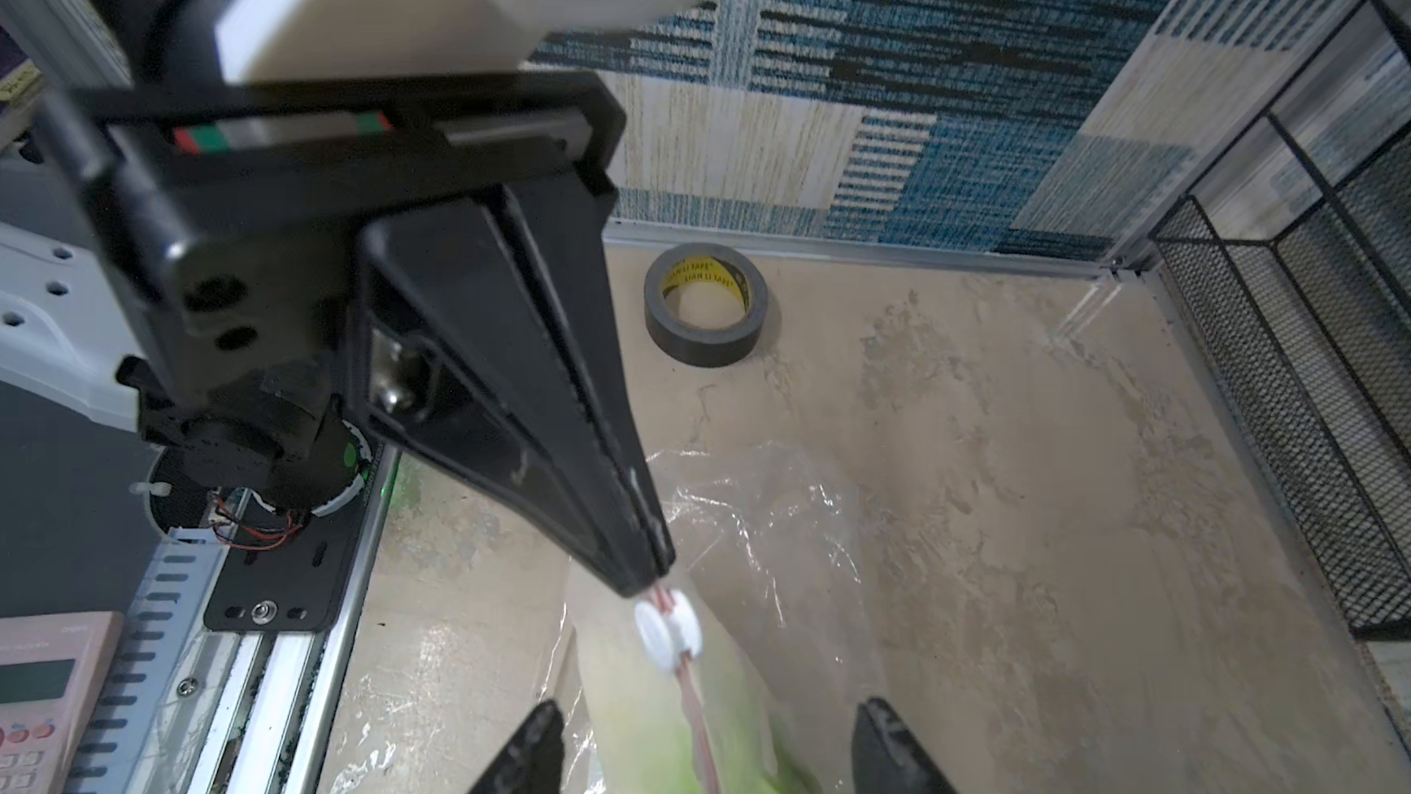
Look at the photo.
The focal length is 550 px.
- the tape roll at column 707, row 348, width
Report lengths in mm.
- Looks like 104 mm.
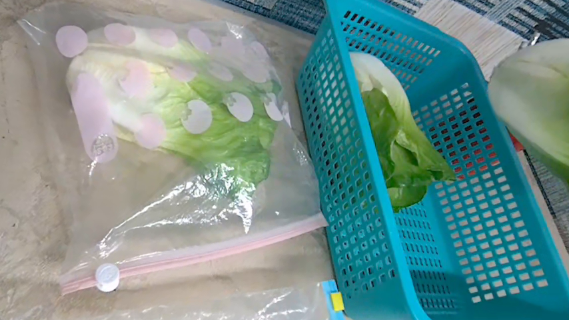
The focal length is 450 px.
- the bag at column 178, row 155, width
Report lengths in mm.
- Looks like 197 mm.
